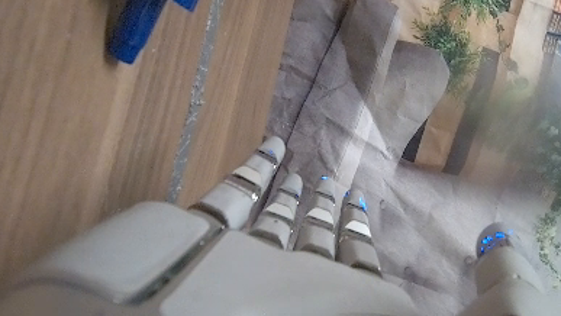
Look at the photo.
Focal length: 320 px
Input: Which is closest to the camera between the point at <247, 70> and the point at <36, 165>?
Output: The point at <36, 165>
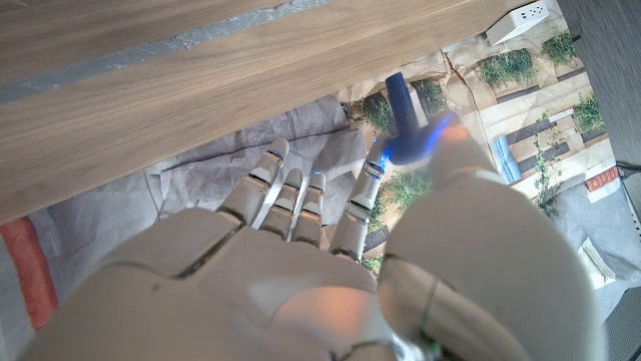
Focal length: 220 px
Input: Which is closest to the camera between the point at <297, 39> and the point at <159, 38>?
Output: The point at <159, 38>
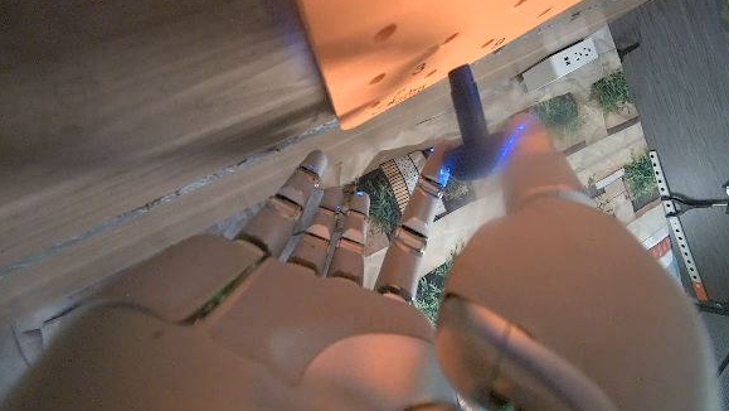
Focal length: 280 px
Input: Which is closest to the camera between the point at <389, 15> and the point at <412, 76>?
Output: The point at <389, 15>
